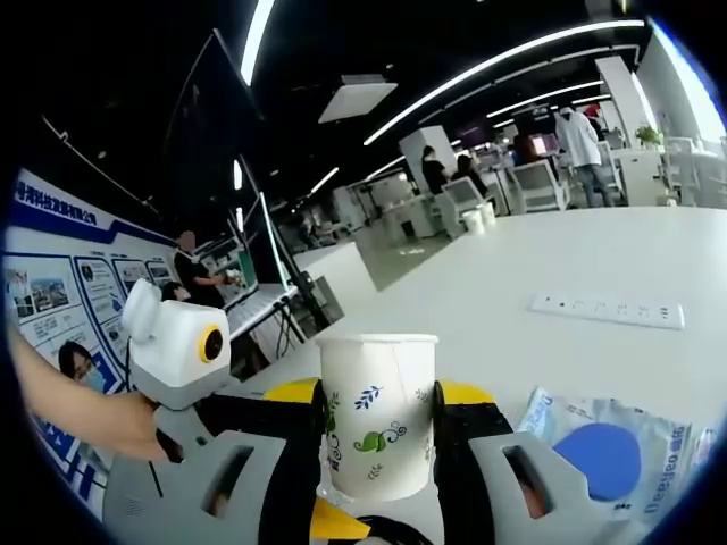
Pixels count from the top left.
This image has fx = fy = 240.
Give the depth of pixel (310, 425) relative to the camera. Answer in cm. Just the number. 6.8
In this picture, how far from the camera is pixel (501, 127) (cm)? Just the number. 411.9
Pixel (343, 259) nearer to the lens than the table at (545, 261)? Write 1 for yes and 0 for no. 0
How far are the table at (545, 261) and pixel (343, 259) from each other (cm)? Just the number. 178.1
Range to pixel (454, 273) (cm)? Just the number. 62.5
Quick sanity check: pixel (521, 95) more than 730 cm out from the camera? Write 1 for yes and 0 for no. 0
